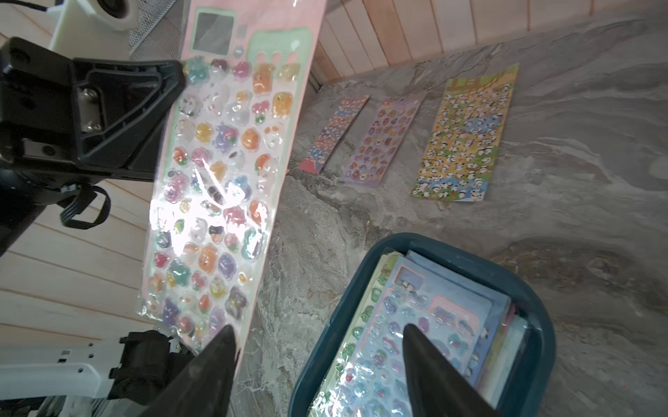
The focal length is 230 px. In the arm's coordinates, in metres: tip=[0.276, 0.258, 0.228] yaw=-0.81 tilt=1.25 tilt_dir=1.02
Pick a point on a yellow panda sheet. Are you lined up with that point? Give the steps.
Yellow panda sheet: at (466, 140)
Spot straight below the gripper: (457, 385)
Gap right in the picture ≈ 0.108 m
Gap up in the picture ≈ 0.270 m
Picture right, in the arm's axes = (cos(yaw), sin(yaw)) = (cos(-0.81), sin(-0.81)) = (0.689, -0.724)
Picture up, in the arm's axes = (-sin(yaw), cos(yaw)) = (0.724, 0.689)
Move = gap right × picture right + gap up × picture up = 0.108 × (0.689, -0.724) + 0.270 × (0.724, 0.689) = (0.270, 0.108) m
Goal = tip + move = (0.276, 0.258) + (0.270, 0.108) = (0.546, 0.366) m
Length of the move = √(0.270² + 0.108²) = 0.291 m
Lined up (within 0.02 m)? 0.291 ≥ 0.02, so no
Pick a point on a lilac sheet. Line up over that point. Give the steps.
Lilac sheet: at (385, 139)
Spot straight below the gripper: (457, 385)
Gap right in the picture ≈ -0.003 m
Gap up in the picture ≈ 0.364 m
Picture right, in the arm's axes = (cos(yaw), sin(yaw)) = (cos(-0.81), sin(-0.81)) = (0.689, -0.724)
Picture up, in the arm's axes = (-sin(yaw), cos(yaw)) = (0.724, 0.689)
Move = gap right × picture right + gap up × picture up = -0.003 × (0.689, -0.724) + 0.364 × (0.724, 0.689) = (0.261, 0.253) m
Goal = tip + move = (0.276, 0.258) + (0.261, 0.253) = (0.537, 0.511) m
Length of the move = √(0.261² + 0.253²) = 0.363 m
Lined up before moving (within 0.02 m)? 0.363 ≥ 0.02, so no
